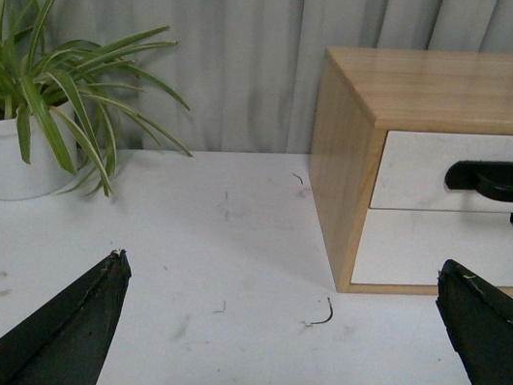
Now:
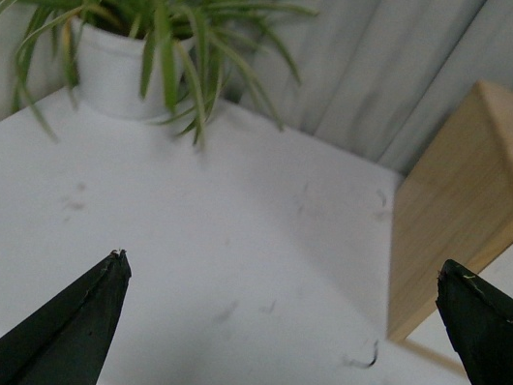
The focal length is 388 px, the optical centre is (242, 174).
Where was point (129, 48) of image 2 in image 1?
[8, 129]
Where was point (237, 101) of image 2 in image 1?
[141, 146]
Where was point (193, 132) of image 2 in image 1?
[103, 185]
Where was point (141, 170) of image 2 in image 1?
[62, 237]
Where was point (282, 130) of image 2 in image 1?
[190, 155]
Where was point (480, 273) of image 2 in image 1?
[373, 193]
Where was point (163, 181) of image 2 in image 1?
[86, 238]
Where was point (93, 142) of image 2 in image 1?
[5, 230]
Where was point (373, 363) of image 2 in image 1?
[330, 316]
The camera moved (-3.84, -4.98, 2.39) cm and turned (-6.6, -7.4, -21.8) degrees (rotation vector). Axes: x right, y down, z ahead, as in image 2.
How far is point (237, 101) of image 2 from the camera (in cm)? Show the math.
Match in image 1: (141, 146)
Lens distortion: small
With the camera's turn undone = (141, 146) rotated by (6.6, 7.4, 21.8) degrees = (216, 76)
Parallax in y = 76 - 101 = -25 px
Pixels from centre = 76 - 174 = -98 px
Depth = (focal length * move down - pixels from centre * move ahead) / parallax = (388 * (-4.98) - (-98) * 2.39) / (-25) = (-1932.24 - (-234.22)) / (-25) = -1698.02 / (-25) = 67.9 cm
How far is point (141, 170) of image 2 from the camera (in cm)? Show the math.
Match in image 1: (62, 237)
Lens distortion: small
With the camera's turn undone = (62, 237) rotated by (6.6, 7.4, 21.8) degrees = (117, 133)
Parallax in y = 133 - 170 = -37 px
Pixels from centre = 133 - 174 = -41 px
Depth = (focal length * move down - pixels from centre * move ahead) / parallax = (388 * (-4.98) - (-41) * 2.39) / (-37) = (-1932.24 - (-97.99)) / (-37) = -1834.25 / (-37) = 49.6 cm
